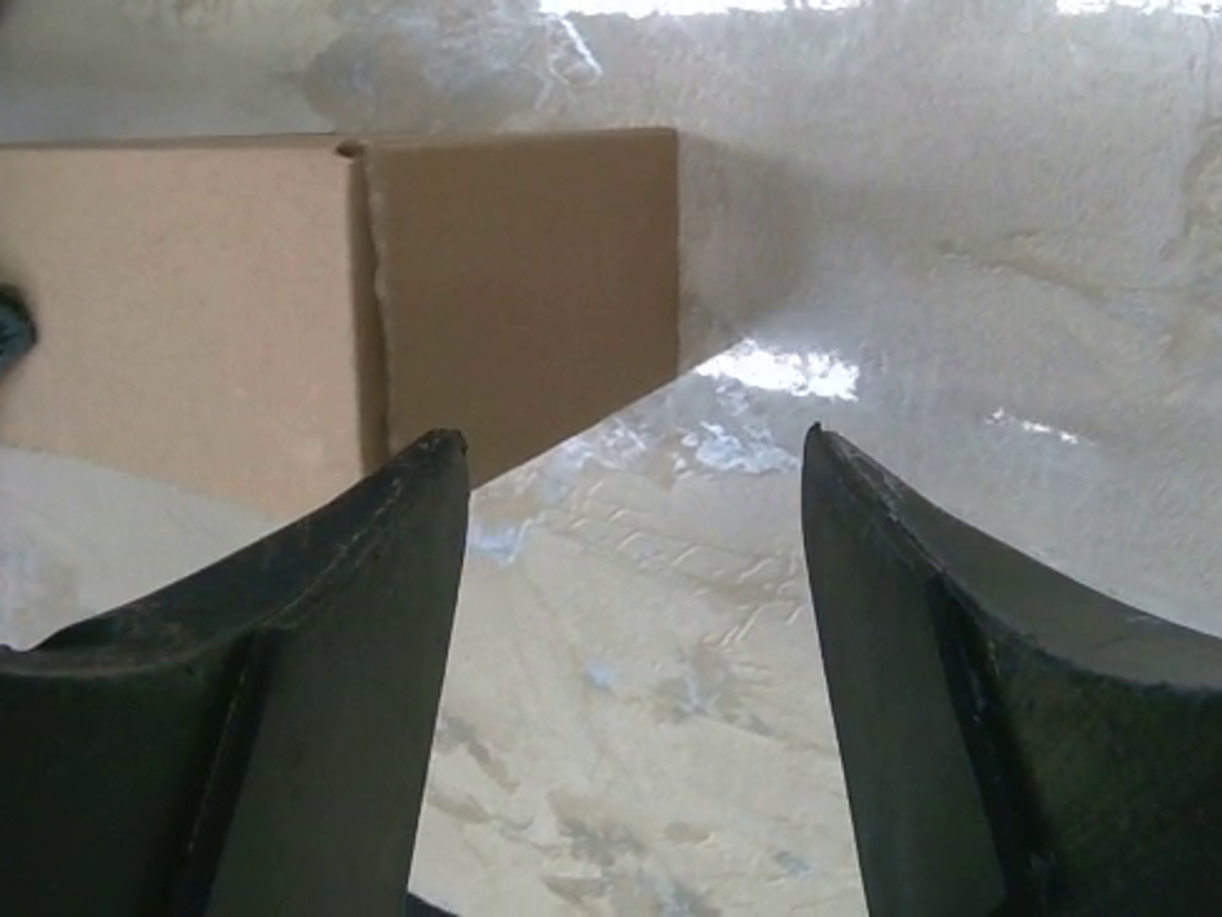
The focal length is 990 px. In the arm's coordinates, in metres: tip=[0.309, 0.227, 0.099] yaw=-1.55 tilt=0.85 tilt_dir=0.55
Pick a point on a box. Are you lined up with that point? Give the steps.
Box: at (319, 304)
Going straight down, the gripper lands at: (819, 355)
Gap right in the picture ≈ -0.043 m
Gap up in the picture ≈ 0.022 m
Picture right, in the arm's axes = (cos(yaw), sin(yaw)) = (cos(-1.55), sin(-1.55)) = (0.021, -1.000)
Picture up, in the arm's axes = (-sin(yaw), cos(yaw)) = (1.000, 0.021)
Move = gap right * picture right + gap up * picture up = -0.043 * (0.021, -1.000) + 0.022 * (1.000, 0.021) = (0.021, 0.043) m
Target = tip + move = (0.309, 0.227) + (0.021, 0.043) = (0.330, 0.270) m
Length of the move = sqrt(0.021^2 + 0.043^2) = 0.048 m
Lined up (within 0.02 m)? 0.048 >= 0.02, so no
